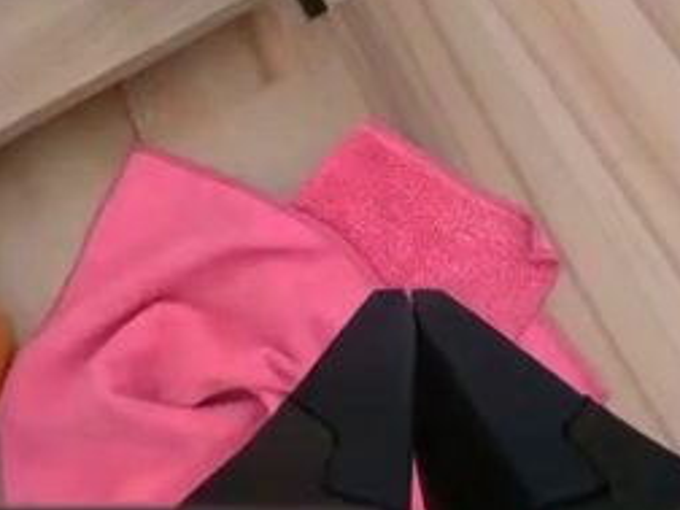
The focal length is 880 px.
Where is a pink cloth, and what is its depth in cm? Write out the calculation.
Position in the image: (219, 284)
Edges: (14, 363), (537, 230)
Size in pixels = sqrt((537 - 14)^2 + (363 - 230)^2) = 540 px
Real size ≈ 25.7 cm
Distance = focal length * real size / size in pixels = 880 * 25.7 / 540 = 41.9 cm
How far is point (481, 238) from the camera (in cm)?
40.1
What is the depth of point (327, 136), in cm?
44.4
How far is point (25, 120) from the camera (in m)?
0.437
